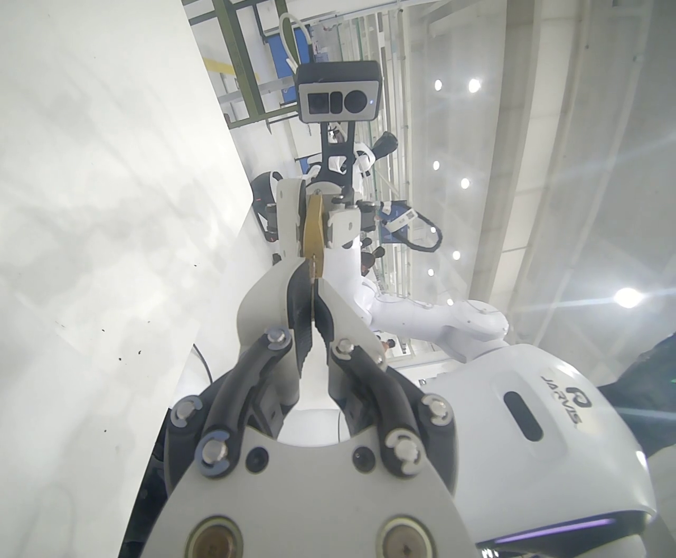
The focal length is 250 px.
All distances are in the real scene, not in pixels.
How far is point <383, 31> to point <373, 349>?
approximately 5.96 m
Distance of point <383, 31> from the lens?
approximately 4.06 m
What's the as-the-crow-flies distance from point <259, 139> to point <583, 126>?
approximately 4.53 m
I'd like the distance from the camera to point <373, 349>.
approximately 0.09 m
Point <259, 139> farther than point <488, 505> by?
approximately 3.11 m
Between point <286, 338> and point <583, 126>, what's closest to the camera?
point <286, 338>
